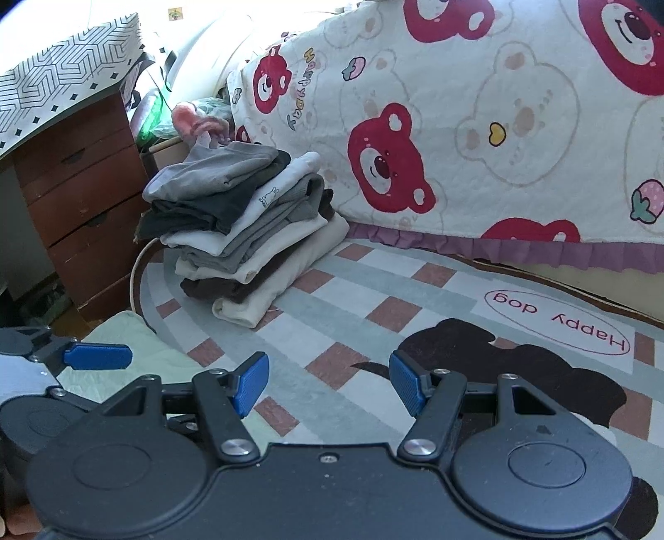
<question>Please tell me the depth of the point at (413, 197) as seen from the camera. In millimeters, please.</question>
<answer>About 608 mm</answer>
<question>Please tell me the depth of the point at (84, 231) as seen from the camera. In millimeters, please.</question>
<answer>About 591 mm</answer>
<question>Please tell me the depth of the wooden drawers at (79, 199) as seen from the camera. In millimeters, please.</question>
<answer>About 555 mm</answer>
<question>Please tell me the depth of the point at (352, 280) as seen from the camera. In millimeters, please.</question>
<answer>About 595 mm</answer>
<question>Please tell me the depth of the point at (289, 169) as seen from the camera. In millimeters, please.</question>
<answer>About 573 mm</answer>
